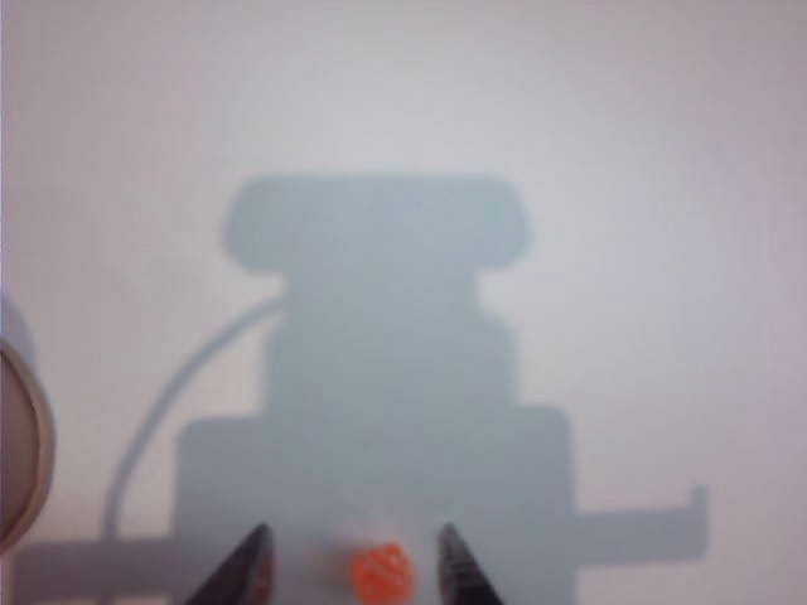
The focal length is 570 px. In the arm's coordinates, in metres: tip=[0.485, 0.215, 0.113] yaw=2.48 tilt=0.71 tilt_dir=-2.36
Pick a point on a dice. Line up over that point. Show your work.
Dice: pixel (380, 572)
Going straight down, the gripper lands at: (354, 470)
Error right in the image ≈ 0.008 m
Error up in the image ≈ -0.025 m
Image right, in the arm's axes = (cos(yaw), sin(yaw)) = (cos(2.48), sin(2.48)) = (-0.789, 0.614)
Image up, in the arm's axes = (-sin(yaw), cos(yaw)) = (-0.614, -0.789)
Move = error right · image right + error up · image up = 0.008 · (-0.789, 0.614) + (-0.025) · (-0.614, -0.789) = (0.009, 0.025) m
New position = tip + move = (0.485, 0.215) + (0.009, 0.025) = (0.494, 0.240) m
Length of the move = √(0.009² + 0.025²) = 0.027 m
Lined up before the move (within 0.02 m)? 0.027 ≥ 0.02, so no
